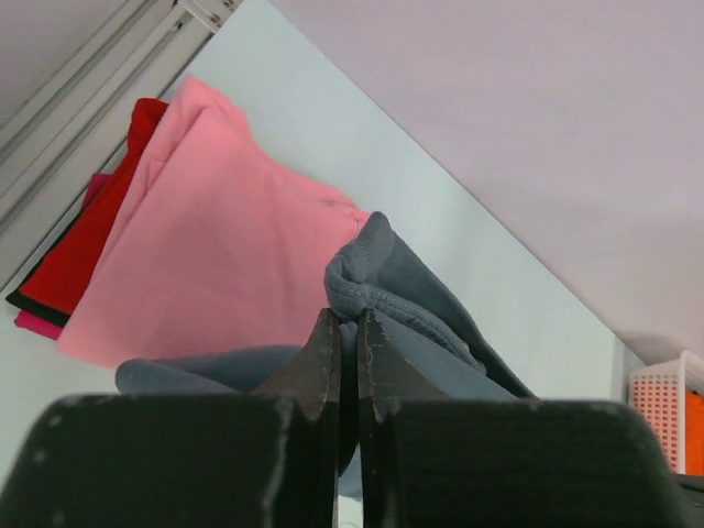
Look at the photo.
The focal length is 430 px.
**Question:** Quick one: depth of the surface at x=44, y=25 in m? No need to be exact. Number only.
**Answer:** 0.34

**Question:** Where along the depth axis is the surface at x=466, y=458, counting from the camera in m? No need to be exact. Number only.
**Answer:** 0.03

**Question:** From the camera, how far is the pink tee seen at x=209, y=253 in m? No need to be exact. Number only.
**Answer:** 0.32

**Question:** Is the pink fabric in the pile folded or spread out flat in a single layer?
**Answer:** The pink fabric is folded.

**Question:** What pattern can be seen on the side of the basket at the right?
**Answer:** Its side has a grid of small holes.

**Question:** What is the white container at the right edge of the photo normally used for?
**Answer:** It is normally used for holding or storing things.

**Question:** The surface at x=78, y=168 or the red tee seen at x=77, y=248, farther from camera?
**Answer:** surface at x=78, y=168

